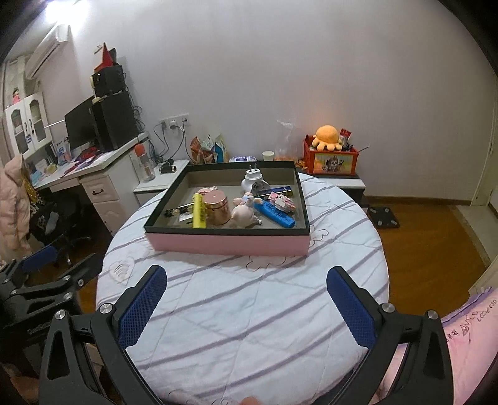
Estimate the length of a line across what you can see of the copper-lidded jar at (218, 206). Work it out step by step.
True size: about 4.3 cm
Endpoints: (205, 210), (227, 205)
Size in the image = sqrt((227 - 205)^2 + (210 - 205)^2) = 23 px
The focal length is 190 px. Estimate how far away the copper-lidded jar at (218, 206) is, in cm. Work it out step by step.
Depth = focal length * true size / size in the image = 190 * 4.3 / 23 = 35.5 cm
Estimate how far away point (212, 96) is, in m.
1.080
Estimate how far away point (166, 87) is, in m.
1.038
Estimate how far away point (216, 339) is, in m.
0.206
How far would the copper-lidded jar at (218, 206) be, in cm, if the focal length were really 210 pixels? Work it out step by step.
Depth = focal length * true size / size in the image = 210 * 4.3 / 23 = 39.3 cm
